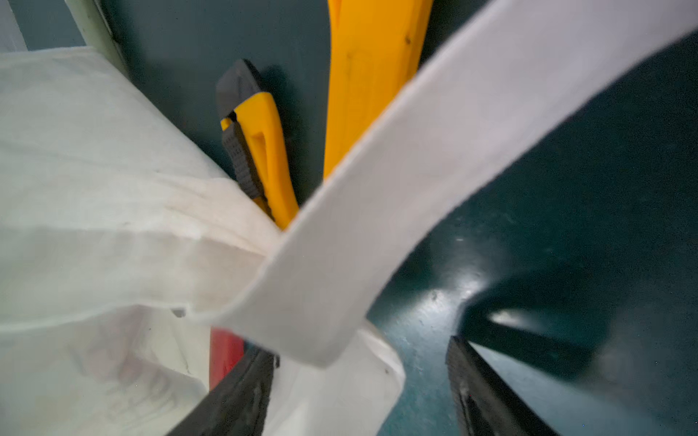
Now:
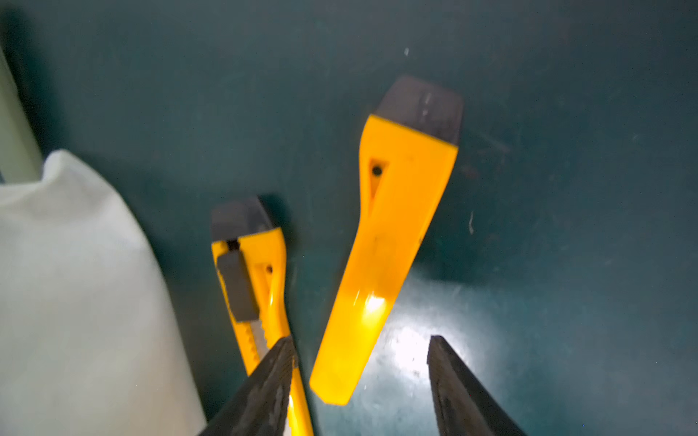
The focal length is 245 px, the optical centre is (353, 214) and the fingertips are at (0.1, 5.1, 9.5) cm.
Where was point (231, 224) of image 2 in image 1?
[226, 95]
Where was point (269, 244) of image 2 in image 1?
[259, 111]
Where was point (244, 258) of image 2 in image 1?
[242, 130]
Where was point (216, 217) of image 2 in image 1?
[217, 92]
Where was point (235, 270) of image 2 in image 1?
[234, 142]
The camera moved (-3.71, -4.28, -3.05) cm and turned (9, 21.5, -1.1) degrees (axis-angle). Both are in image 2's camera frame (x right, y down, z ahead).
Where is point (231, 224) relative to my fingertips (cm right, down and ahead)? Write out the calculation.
Same point in image 1: (226, 95)
Lens distortion: small
With the camera's turn undone = (226, 95) rotated by (-9, -21.5, 1.1) degrees = (93, 106)
Shift in x = 93 - 231 = -138 px
Pixels from centre = 93 - 353 = -260 px
Depth = (focal length * move right - pixels from centre * move ahead) / shift = (245 * (-3.71) - (-260) * (-3.05)) / (-138) = (-908.95 - 793) / (-138) = -1701.95 / (-138) = 12.3 cm
Right of the camera = (x - centre x) * depth / focal length = (231 - 353) * 12.3 / 245 = -6.1 cm
Down from the camera = (y - centre y) * depth / focal length = (224 - 214) * 12.3 / 245 = 0.5 cm
From the fingertips = (right, down, depth) - fingertips = (-6.1, 0.5, 12.3) - (0.1, 5.1, 9.5) = (-6.2, -4.6, 2.8) cm
Would closing now pinch that exact spot? no
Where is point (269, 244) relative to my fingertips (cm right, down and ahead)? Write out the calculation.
Same point in image 1: (259, 111)
Lens distortion: small
With the camera's turn undone = (259, 111) rotated by (-9, -21.5, 1.1) degrees = (142, 132)
Shift in x = 142 - 269 = -127 px
Pixels from centre = 142 - 353 = -211 px
Depth = (focal length * move right - pixels from centre * move ahead) / shift = (245 * (-3.71) - (-211) * (-3.05)) / (-127) = (-908.95 - 643.55) / (-127) = -1552.5 / (-127) = 12.2 cm
Right of the camera = (x - centre x) * depth / focal length = (269 - 353) * 12.2 / 245 = -4.2 cm
Down from the camera = (y - centre y) * depth / focal length = (244 - 214) * 12.2 / 245 = 1.5 cm
From the fingertips = (right, down, depth) - fingertips = (-4.2, 1.5, 12.2) - (0.1, 5.1, 9.5) = (-4.3, -3.6, 2.7) cm
Would closing now pinch that exact spot? no
